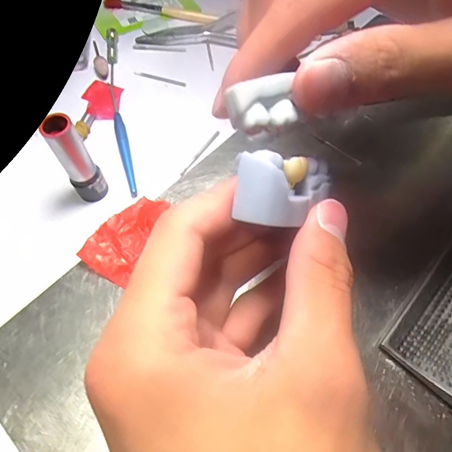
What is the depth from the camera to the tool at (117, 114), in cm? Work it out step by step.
Edge pixels: (110, 29), (131, 196)
Real span across the line of sight ~ 12.6 cm
Apparent span = sqrt((131 - 110)**2 + (196 - 29)**2) = 168 px
Focal length ~ 350 px
Depth = focal length * real span / apparent span = 350 * 12.6 / 168 = 26.2 cm
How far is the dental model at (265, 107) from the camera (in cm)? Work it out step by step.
Edge pixels: (225, 106), (291, 94)
Real span across the line of sight ~ 2.3 cm
Apparent span = sqrt((291 - 225)**2 + (106 - 94)**2) = 67 px
Depth = focal length * real span / apparent span = 350 * 2.3 / 67 = 12.0 cm
